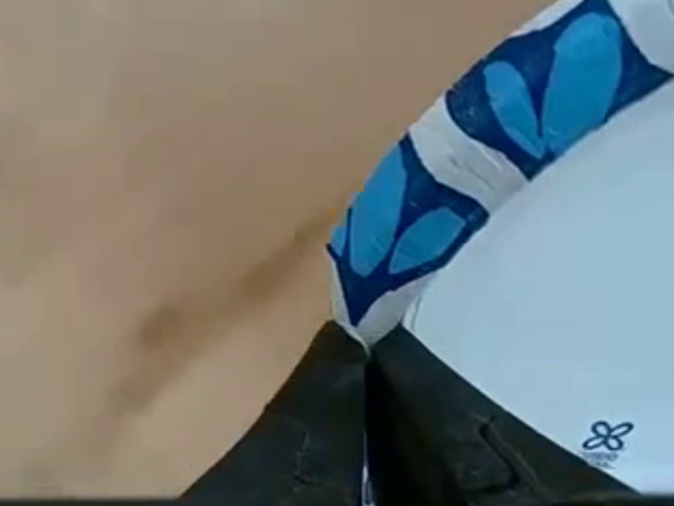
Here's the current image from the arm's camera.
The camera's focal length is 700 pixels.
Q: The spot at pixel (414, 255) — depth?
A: 9.2 centimetres
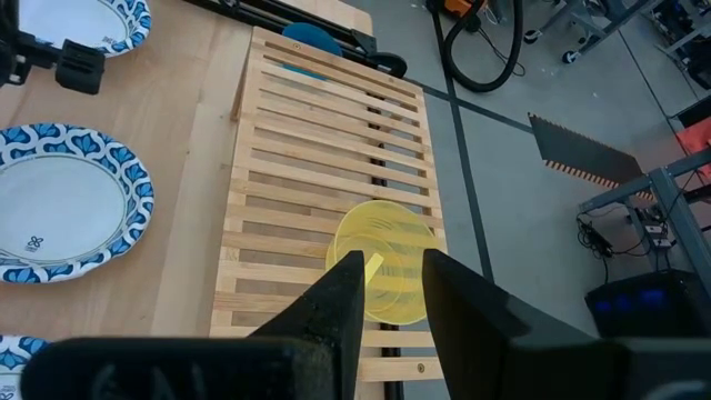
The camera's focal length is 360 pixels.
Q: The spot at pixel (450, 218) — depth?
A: 188.8 centimetres
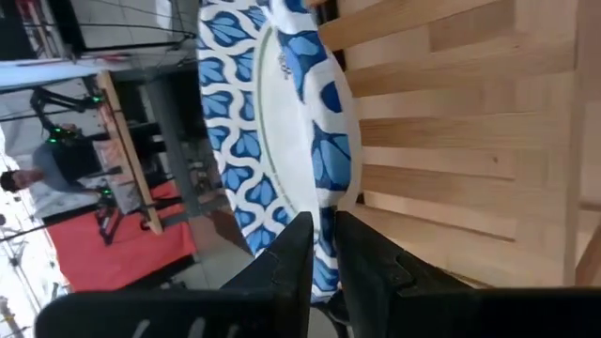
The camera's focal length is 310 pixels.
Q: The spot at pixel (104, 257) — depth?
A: 428.2 centimetres
